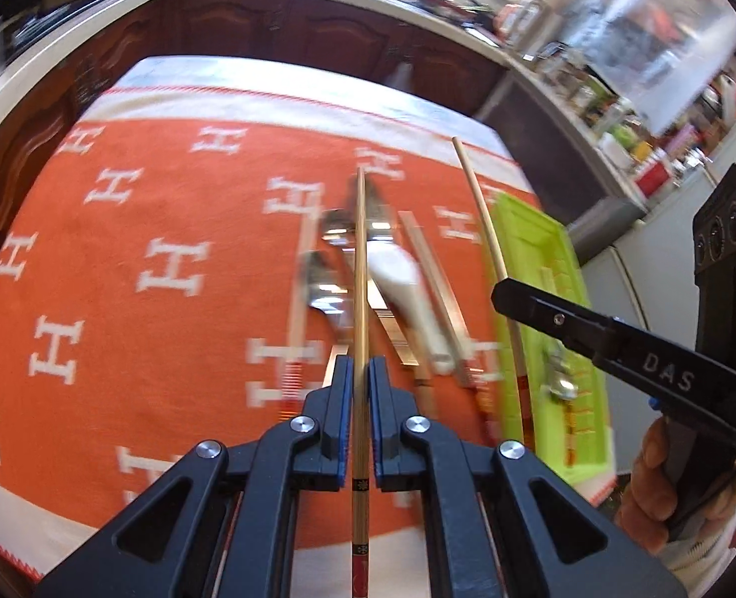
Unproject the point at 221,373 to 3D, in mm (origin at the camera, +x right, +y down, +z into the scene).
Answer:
(-92, 48, 174)

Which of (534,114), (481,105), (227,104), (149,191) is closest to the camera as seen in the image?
(149,191)

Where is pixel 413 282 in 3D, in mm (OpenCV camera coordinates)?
(35, -13, 233)

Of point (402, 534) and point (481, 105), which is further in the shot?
point (481, 105)

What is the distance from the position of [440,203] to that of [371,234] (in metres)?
0.117

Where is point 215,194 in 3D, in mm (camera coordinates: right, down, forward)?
(-128, -87, 225)

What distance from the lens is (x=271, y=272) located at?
21.7 centimetres

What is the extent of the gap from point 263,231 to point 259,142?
0.377ft

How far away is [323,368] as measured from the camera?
0.661 feet

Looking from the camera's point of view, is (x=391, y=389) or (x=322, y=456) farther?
(x=391, y=389)

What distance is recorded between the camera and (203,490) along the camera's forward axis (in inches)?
2.06

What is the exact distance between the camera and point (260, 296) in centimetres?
20.6

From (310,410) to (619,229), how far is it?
85.6 cm

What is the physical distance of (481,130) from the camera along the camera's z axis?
0.496 meters

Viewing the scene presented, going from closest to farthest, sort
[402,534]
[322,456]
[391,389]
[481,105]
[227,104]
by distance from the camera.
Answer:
[322,456] → [391,389] → [402,534] → [227,104] → [481,105]

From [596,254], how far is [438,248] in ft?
2.212

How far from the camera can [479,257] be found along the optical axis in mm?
311

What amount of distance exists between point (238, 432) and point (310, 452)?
11.5 cm

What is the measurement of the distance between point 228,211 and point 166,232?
0.180 feet

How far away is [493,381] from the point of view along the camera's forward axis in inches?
9.77

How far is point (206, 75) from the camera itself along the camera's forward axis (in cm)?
29.9

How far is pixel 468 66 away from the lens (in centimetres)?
77.4

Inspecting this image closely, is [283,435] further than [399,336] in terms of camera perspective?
No
